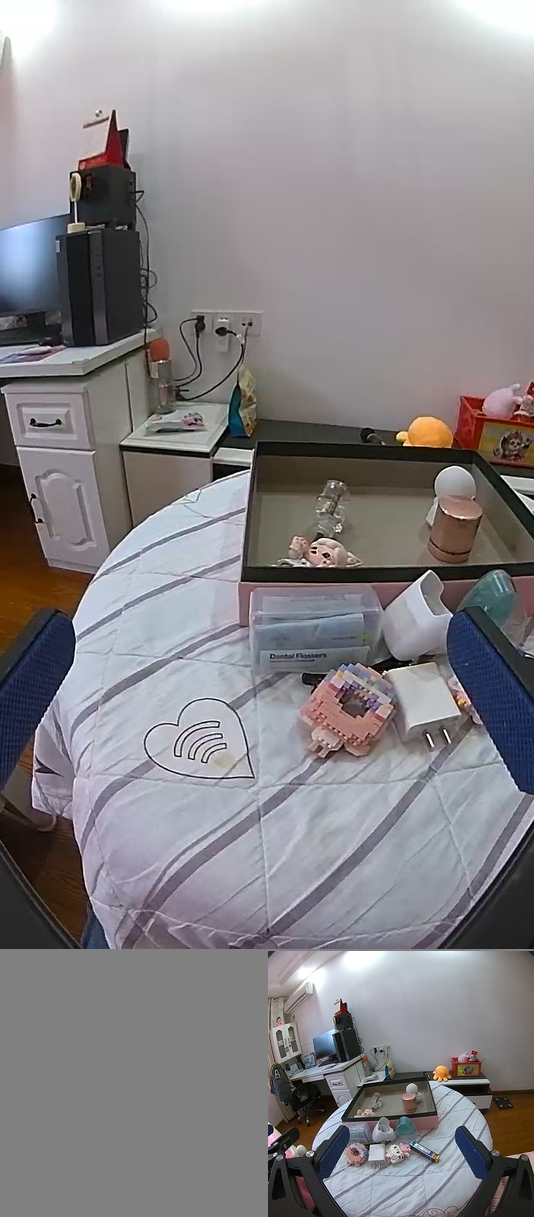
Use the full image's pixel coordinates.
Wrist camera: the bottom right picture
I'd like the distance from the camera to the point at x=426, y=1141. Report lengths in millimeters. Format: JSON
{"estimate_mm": 290}

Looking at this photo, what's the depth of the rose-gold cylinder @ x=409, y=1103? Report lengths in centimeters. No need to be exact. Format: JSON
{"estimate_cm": 39}

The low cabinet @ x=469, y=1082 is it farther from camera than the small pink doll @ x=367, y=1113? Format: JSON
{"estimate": true}

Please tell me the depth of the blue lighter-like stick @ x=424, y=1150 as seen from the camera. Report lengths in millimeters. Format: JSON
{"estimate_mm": 248}

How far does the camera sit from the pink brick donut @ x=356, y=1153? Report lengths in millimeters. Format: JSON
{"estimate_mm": 254}

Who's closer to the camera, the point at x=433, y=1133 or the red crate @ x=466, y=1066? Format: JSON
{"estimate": "point at x=433, y=1133"}

